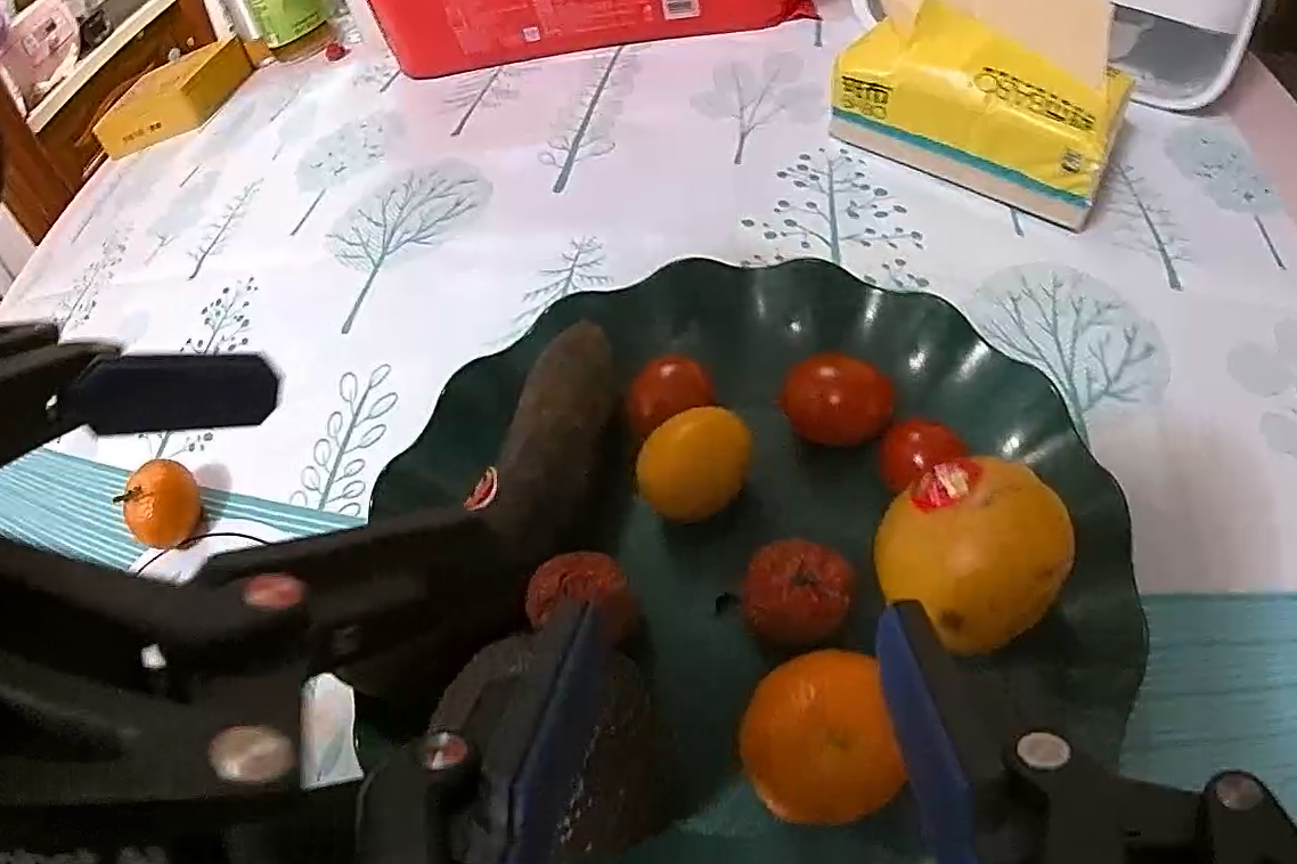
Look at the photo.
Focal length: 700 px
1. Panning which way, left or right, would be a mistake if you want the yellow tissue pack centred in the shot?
left
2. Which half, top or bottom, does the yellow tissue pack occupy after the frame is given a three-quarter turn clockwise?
top
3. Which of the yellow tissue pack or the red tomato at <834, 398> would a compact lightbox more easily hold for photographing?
the red tomato
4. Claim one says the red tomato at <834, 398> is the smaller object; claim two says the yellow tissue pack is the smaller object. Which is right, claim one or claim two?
claim one
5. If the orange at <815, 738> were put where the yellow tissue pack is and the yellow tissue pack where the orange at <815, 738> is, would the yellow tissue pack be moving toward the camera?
yes
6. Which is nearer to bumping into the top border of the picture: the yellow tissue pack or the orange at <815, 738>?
the yellow tissue pack
